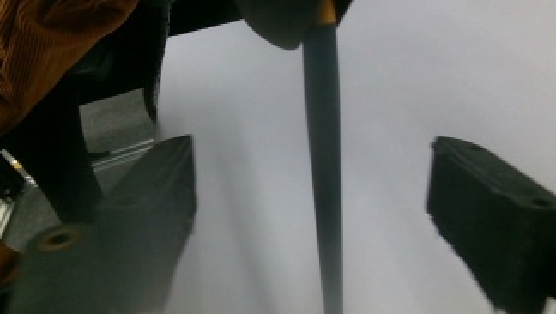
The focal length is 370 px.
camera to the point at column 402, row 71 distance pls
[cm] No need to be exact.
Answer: About 34cm
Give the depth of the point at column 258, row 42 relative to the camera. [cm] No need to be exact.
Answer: About 44cm
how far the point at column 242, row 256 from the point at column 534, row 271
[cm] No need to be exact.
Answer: About 19cm
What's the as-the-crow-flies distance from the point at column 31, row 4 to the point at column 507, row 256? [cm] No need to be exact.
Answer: About 26cm
